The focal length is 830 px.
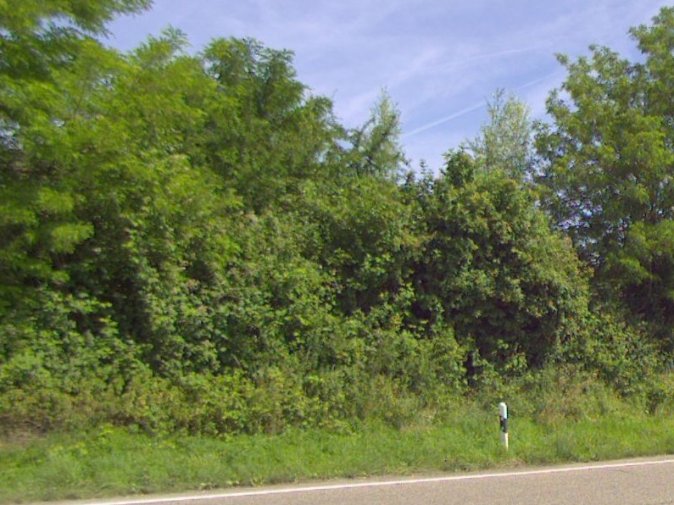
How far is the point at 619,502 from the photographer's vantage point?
8.97m

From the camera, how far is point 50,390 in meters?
14.0

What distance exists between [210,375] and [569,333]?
880 centimetres

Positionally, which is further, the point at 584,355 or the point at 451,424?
the point at 584,355

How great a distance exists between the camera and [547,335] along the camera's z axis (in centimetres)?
1977

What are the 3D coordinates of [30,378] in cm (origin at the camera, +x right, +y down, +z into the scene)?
(-475, 198, 1460)

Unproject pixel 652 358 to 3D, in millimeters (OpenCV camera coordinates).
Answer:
(8093, 2571, 20484)

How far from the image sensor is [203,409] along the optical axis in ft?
48.1

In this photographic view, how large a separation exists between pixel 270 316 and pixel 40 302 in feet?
12.6

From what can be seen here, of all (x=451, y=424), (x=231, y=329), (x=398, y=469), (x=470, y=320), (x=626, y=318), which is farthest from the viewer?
(x=626, y=318)

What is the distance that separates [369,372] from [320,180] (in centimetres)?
508

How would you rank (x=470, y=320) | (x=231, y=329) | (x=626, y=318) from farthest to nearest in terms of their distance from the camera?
(x=626, y=318) → (x=470, y=320) → (x=231, y=329)

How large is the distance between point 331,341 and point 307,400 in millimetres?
1301

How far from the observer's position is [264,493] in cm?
1010

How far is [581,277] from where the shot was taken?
19468 mm

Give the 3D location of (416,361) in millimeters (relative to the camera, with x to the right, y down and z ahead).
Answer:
(1605, 2106, 17027)

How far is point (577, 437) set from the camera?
14.6m

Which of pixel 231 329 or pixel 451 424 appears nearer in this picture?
pixel 451 424

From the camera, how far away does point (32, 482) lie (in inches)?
436

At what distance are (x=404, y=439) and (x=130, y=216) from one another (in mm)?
5933

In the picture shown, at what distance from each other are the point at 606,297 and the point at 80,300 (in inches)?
479

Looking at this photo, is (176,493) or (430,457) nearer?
(176,493)

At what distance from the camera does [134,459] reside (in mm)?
12443
